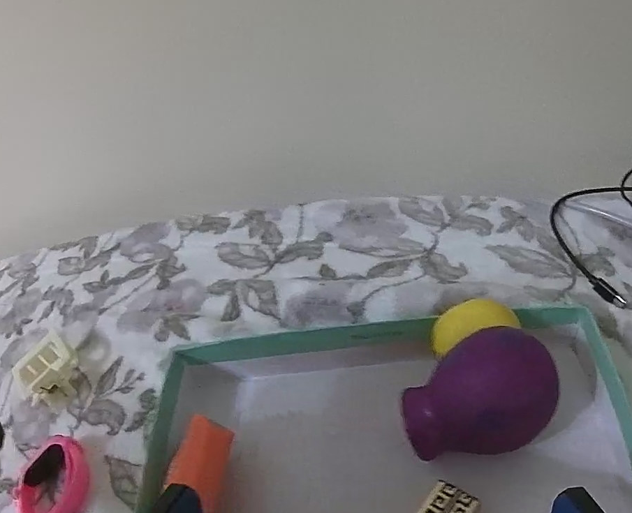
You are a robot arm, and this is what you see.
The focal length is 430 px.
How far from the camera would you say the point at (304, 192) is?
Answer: 39.8 centimetres.
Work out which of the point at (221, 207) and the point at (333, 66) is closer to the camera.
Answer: The point at (333, 66).
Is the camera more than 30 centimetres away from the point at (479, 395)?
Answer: No.
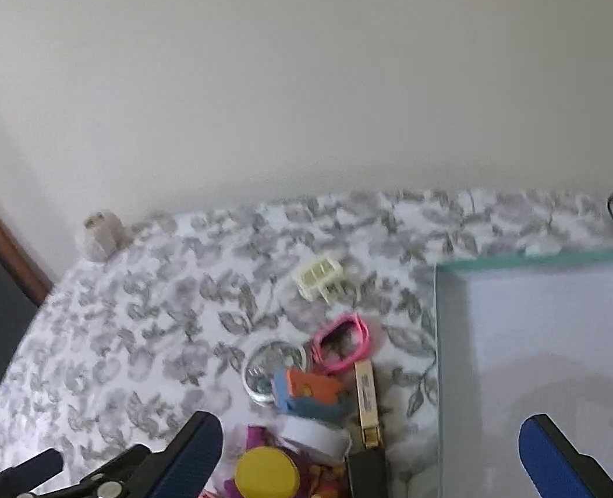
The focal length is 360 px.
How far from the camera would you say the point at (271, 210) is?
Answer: 57.0 centimetres.
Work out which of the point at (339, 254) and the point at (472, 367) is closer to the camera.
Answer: The point at (472, 367).
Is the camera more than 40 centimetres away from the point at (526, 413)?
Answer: No.
